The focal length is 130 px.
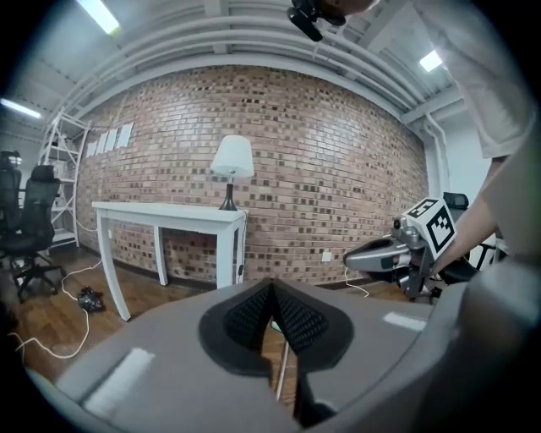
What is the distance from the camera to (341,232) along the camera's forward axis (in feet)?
3.71

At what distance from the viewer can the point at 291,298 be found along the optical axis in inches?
3.12

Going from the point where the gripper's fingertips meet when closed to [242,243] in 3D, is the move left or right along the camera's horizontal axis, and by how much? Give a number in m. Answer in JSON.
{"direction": "left", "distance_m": 0.225}

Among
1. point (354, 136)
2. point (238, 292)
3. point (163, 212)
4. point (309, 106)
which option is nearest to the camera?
point (238, 292)

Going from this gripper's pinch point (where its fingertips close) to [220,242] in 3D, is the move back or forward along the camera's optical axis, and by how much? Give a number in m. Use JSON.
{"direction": "forward", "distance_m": 0.298}

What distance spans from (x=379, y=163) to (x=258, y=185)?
143.0cm

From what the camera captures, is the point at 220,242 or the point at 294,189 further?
the point at 294,189

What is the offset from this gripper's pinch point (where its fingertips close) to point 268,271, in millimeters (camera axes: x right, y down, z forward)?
(-28, 424, 957)

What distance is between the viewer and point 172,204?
90.7cm

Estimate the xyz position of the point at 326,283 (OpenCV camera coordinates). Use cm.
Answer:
(57.0, 68.4, 115.1)

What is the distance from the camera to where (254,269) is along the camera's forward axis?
1051mm

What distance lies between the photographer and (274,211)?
40.84 inches

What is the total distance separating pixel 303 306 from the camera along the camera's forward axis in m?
0.07

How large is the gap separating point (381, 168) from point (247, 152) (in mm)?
1551

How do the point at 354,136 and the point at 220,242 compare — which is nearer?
the point at 220,242

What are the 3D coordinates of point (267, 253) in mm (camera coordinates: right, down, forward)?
(-27, 311, 1055)

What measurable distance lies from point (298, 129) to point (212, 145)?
77.2cm

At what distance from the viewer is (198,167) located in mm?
938

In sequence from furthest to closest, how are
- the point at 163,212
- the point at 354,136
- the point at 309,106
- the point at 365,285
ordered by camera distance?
the point at 365,285, the point at 354,136, the point at 309,106, the point at 163,212

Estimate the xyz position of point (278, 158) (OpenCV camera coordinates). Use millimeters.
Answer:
(66, -488, 1011)

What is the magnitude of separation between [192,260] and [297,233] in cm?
95.2

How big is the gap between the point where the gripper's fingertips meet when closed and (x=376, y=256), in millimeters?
154

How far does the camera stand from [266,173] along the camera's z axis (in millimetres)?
1008

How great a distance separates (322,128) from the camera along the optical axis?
3.414ft

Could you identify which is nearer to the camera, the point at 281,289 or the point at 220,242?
the point at 281,289

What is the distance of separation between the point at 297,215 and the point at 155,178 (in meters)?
1.32

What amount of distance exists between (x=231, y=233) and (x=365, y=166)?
1.48 metres
